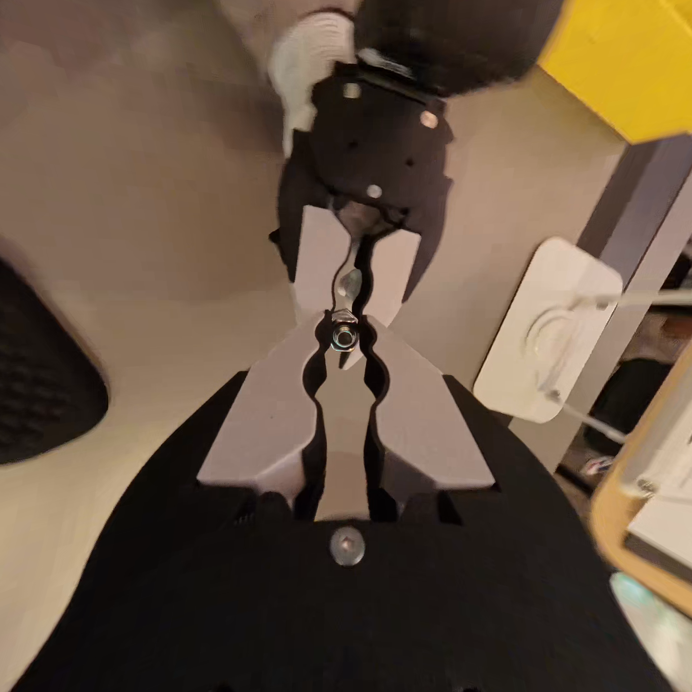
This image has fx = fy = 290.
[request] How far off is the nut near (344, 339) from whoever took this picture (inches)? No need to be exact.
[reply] It's 6 inches away.
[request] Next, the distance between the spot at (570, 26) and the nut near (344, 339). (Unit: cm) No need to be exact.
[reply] Around 34 centimetres.
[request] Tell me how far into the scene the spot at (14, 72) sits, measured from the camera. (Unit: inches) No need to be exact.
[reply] Approximately 8 inches.
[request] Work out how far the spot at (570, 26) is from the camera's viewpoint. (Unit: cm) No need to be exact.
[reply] Looks like 24 centimetres.
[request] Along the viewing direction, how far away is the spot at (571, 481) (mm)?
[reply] Its depth is about 1654 millimetres.
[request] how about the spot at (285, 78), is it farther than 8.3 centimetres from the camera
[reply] Yes.
